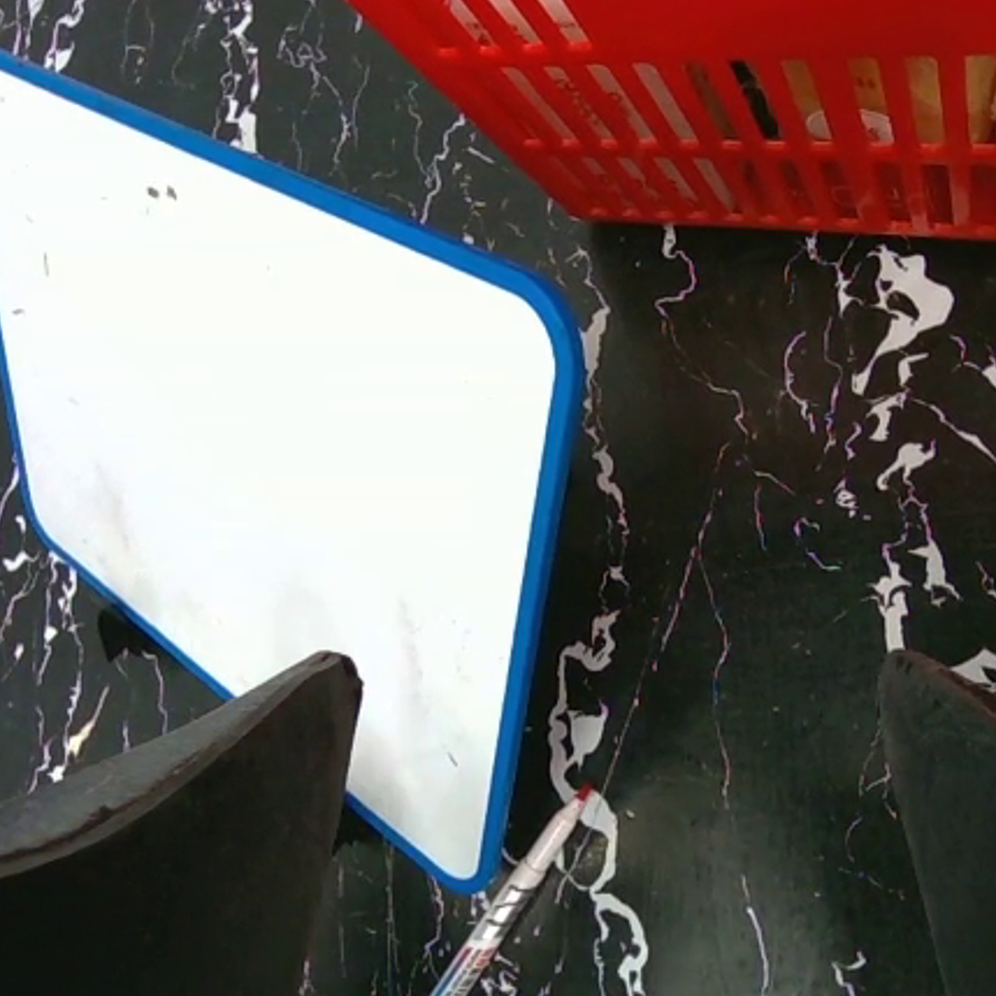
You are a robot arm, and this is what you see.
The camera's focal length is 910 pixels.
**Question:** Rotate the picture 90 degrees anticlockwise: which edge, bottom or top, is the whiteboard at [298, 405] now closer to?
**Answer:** Bottom

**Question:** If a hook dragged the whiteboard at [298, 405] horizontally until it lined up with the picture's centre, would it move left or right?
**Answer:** Right

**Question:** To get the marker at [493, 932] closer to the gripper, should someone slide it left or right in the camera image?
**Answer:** Right

